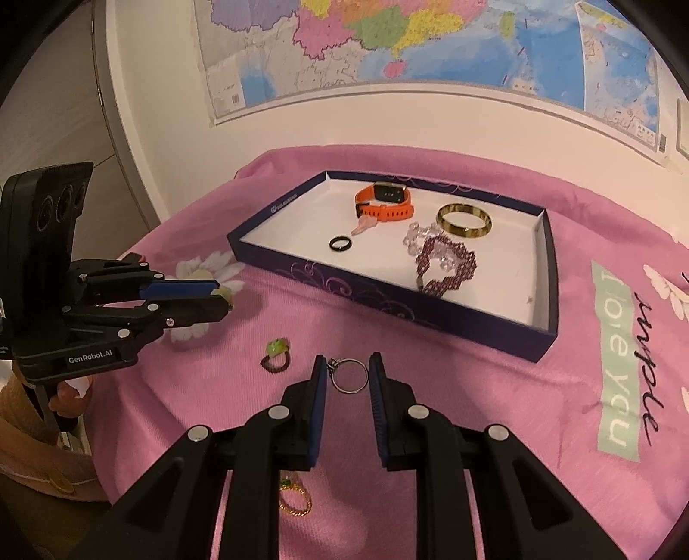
When you look at this picture and think about how far things are from the camera, which would you say is nearer, point (443, 319) or point (537, 206)?
Options: point (537, 206) | point (443, 319)
point (443, 319)
Estimate the camera's range to the tray at (388, 297).
Options: 18 cm | 9 cm
18 cm
How far is point (183, 297) from where the picture was taken?
Options: 29 cm | 14 cm
14 cm
